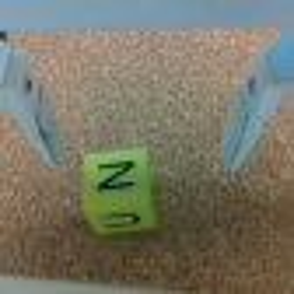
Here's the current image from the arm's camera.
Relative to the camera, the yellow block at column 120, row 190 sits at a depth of 19 centimeters.
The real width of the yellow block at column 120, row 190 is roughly 3 centimeters.
